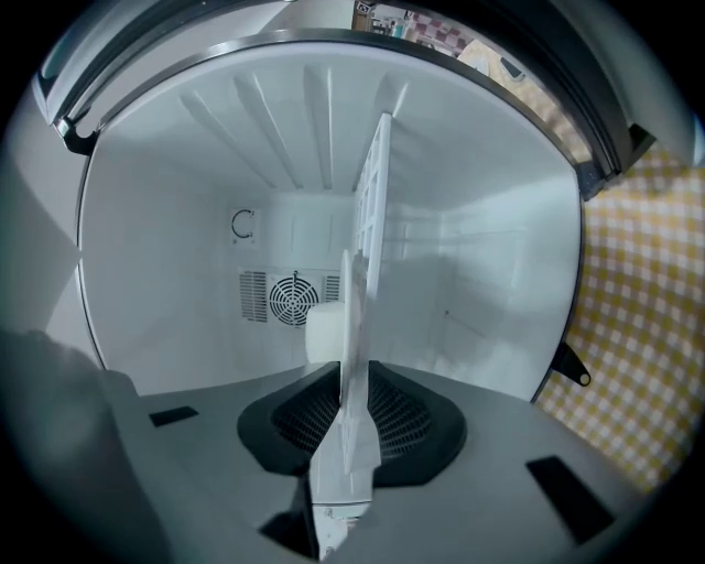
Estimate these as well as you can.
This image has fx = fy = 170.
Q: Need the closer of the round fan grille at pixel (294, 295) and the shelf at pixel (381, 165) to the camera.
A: shelf
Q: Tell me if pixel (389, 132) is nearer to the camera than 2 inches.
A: no
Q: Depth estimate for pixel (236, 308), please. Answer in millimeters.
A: 257
